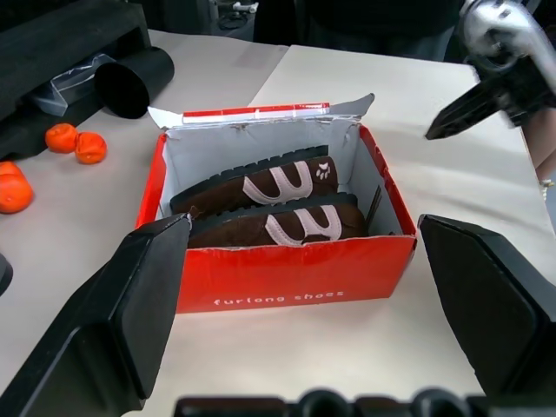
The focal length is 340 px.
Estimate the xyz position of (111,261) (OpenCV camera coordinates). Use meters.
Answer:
(-0.034, 0.011, 0.070)

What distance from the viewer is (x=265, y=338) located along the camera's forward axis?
26.8cm

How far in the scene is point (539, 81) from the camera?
245 mm

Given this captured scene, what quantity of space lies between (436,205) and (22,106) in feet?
1.665

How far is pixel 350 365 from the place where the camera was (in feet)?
0.837

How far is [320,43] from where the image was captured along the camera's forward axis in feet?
2.641

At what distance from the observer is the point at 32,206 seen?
0.367 metres

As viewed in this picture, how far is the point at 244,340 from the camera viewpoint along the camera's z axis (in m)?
0.266

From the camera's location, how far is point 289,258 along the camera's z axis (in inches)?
9.17

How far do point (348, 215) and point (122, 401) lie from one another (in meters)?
0.232

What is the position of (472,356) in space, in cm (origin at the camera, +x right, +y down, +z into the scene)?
(4.4, 3.3, 7.6)

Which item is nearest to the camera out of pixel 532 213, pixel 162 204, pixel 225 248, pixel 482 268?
pixel 482 268

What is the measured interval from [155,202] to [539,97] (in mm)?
300

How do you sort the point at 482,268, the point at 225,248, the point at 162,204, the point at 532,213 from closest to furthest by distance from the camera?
the point at 482,268
the point at 225,248
the point at 162,204
the point at 532,213

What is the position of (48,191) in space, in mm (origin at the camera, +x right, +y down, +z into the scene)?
(-258, -20, 383)

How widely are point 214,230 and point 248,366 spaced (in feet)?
0.344

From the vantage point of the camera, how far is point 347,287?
0.271 meters

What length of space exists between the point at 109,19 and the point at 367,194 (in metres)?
0.474

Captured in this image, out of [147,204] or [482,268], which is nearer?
[482,268]

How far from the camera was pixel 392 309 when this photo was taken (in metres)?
0.286

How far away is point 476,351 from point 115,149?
0.455 m

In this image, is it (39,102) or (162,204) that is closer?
(162,204)

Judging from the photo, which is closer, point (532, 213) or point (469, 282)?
point (469, 282)
